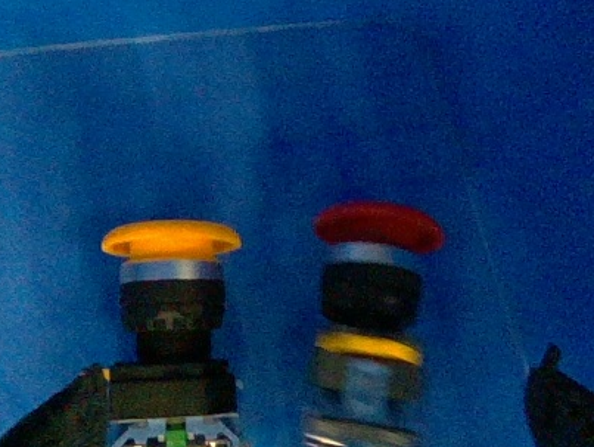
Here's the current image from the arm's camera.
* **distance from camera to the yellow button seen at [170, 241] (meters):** 0.16
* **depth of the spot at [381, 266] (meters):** 0.17
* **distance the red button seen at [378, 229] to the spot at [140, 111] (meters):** 0.09
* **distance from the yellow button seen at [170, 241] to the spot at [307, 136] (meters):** 0.07
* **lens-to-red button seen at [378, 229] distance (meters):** 0.18
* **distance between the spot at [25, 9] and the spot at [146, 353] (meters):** 0.12
